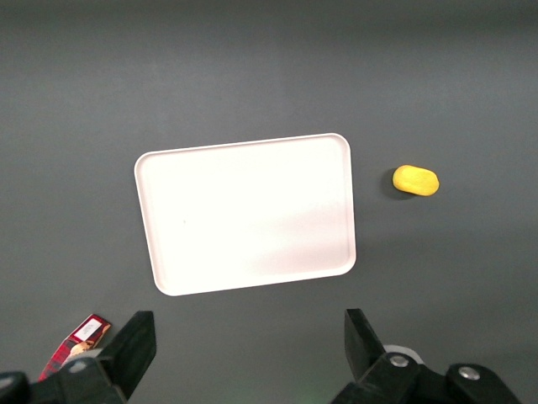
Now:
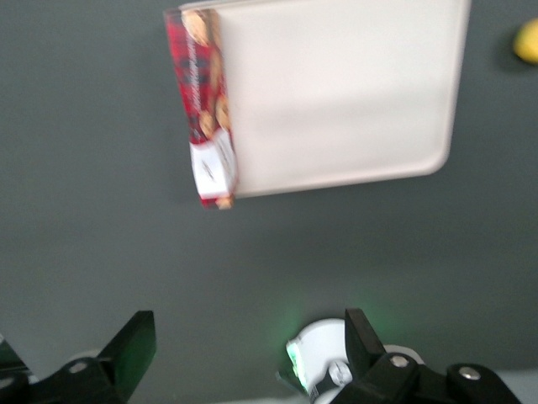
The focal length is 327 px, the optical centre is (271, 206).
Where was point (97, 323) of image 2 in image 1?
out of view
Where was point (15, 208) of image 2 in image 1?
out of view
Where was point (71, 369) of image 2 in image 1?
on the gripper
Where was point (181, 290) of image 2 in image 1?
hidden
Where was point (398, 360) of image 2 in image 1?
on the gripper
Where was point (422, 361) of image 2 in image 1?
on the gripper
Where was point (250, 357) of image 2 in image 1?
out of view
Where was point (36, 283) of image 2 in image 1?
out of view
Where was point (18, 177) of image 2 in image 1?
out of view
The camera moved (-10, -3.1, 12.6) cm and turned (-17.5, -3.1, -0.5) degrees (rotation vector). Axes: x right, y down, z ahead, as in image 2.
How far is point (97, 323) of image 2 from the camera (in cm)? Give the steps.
In image 1: out of view, so can't triangulate
Depth ≈ 67.5 cm
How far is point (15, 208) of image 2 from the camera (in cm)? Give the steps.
In image 1: out of view, so can't triangulate
Depth ≈ 54.5 cm
